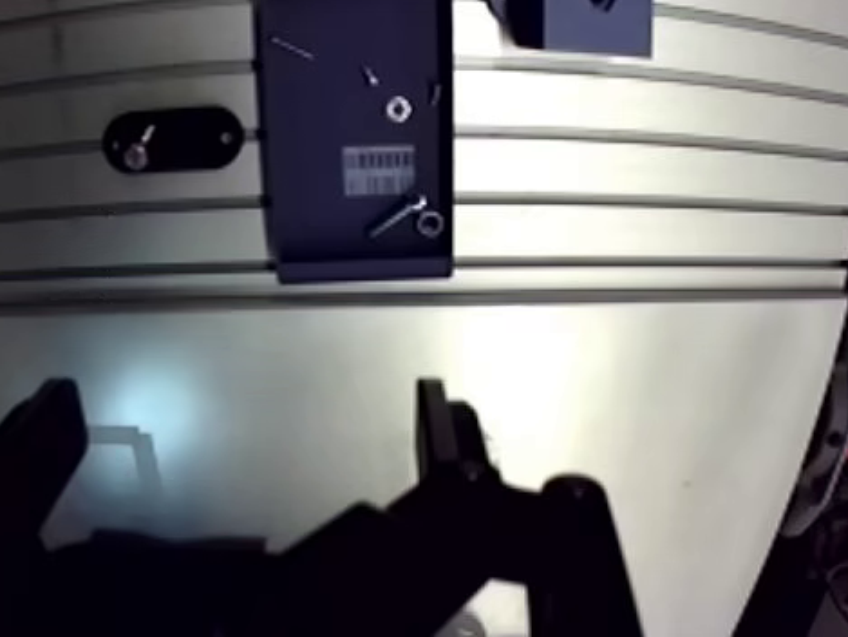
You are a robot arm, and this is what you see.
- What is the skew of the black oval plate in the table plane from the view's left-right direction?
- Approx. 4°.
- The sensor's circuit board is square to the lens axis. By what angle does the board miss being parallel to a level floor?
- Approx. 22°.
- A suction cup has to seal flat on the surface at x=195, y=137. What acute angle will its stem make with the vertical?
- Approx. 21°.
